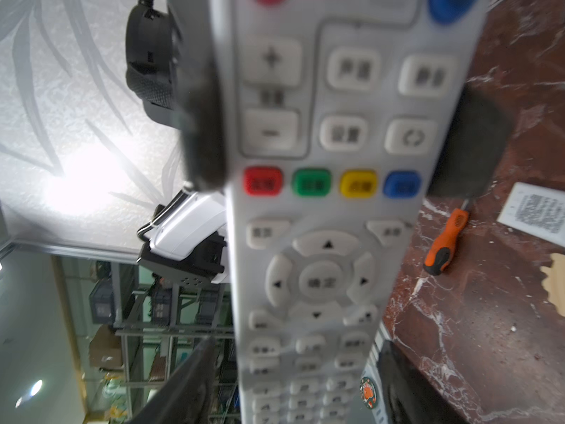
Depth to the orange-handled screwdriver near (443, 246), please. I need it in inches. approximately 13.5 in
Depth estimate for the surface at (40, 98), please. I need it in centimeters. approximately 60.4 cm
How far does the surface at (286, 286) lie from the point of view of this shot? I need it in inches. approximately 2.5 in
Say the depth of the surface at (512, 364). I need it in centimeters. approximately 25.8 cm
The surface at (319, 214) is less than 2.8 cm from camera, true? no
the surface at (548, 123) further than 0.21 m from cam yes
